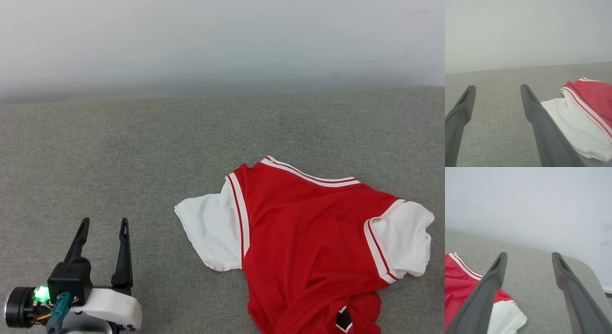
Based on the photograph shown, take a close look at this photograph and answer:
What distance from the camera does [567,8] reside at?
0.529 meters

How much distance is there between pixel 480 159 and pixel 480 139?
0.031 metres

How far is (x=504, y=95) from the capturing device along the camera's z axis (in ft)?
0.908

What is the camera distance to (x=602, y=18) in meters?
0.601

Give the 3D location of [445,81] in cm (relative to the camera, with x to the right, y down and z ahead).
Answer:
(-26.5, -0.4, 31.9)

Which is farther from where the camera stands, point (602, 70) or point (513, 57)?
point (513, 57)

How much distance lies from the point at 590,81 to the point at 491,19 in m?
0.440

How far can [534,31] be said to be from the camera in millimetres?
543

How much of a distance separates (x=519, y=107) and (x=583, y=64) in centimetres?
35.3

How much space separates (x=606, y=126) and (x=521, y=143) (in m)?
0.145

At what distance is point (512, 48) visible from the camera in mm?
556

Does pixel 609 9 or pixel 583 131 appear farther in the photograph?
pixel 609 9

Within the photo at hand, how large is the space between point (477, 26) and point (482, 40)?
0.065 meters

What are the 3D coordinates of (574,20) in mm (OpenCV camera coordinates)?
(214, -295, 569)

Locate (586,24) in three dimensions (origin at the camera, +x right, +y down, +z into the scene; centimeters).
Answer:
(27.6, -28.5, 59.6)

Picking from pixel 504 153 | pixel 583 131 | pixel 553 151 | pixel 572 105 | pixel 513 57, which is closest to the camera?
pixel 553 151

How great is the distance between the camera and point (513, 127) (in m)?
0.208

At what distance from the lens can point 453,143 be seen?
0.183 feet

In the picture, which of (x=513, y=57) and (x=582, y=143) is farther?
(x=513, y=57)

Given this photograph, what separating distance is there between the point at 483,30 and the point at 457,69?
0.245m

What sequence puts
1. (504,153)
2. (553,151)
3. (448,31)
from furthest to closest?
(448,31)
(504,153)
(553,151)

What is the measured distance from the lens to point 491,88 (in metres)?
0.298

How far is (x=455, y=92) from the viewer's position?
27.1 cm
